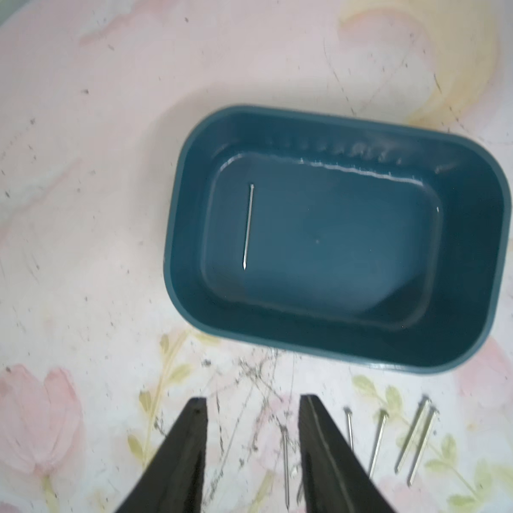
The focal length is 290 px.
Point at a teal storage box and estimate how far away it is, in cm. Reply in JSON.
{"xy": [187, 230], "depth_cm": 24.2}
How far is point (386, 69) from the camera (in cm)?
27.2
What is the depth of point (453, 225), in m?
0.25
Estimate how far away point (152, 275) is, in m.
0.29
